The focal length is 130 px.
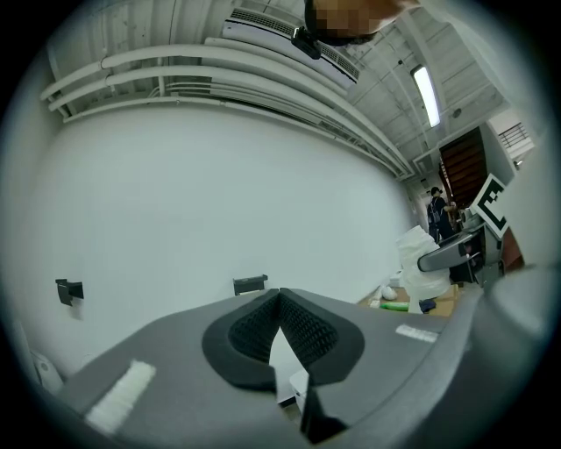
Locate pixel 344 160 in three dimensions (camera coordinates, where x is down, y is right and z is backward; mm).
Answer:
(-822, 838, -1547)

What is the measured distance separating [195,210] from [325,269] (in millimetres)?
951

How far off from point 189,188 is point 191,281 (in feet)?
1.71

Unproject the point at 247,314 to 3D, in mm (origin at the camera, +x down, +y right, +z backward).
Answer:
(57, -21, -72)

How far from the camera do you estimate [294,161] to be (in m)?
1.11

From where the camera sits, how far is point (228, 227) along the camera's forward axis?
71.6 centimetres

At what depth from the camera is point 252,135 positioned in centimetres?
99.0

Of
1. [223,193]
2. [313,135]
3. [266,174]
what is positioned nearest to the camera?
[223,193]

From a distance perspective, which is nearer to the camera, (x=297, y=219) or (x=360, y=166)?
(x=297, y=219)

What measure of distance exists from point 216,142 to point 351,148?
1953 millimetres

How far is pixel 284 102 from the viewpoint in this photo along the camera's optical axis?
3.433 ft

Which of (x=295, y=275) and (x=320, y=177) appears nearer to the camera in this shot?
(x=295, y=275)

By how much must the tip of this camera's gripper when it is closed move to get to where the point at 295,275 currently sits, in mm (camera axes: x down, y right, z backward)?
(285, 87, -705)

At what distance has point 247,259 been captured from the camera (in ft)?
2.35

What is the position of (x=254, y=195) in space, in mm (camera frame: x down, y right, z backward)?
(-179, -172, -842)

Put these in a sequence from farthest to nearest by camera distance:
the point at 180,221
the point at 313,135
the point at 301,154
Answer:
the point at 313,135
the point at 301,154
the point at 180,221

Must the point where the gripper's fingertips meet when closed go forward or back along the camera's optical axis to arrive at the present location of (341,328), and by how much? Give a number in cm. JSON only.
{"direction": "back", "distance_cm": 5.7}

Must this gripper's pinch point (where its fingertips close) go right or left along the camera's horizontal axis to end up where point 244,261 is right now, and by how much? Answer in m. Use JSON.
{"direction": "left", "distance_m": 0.213}

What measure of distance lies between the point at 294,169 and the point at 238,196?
0.55 meters

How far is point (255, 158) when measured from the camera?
0.93 meters

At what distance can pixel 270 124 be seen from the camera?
3.693 ft

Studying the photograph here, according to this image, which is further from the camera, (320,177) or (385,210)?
(385,210)

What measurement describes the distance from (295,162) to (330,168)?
45.1 cm

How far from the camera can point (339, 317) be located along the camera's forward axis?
63 mm

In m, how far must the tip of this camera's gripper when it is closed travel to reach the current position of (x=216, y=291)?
0.67

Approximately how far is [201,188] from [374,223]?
184.3 cm

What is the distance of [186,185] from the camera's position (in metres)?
0.66
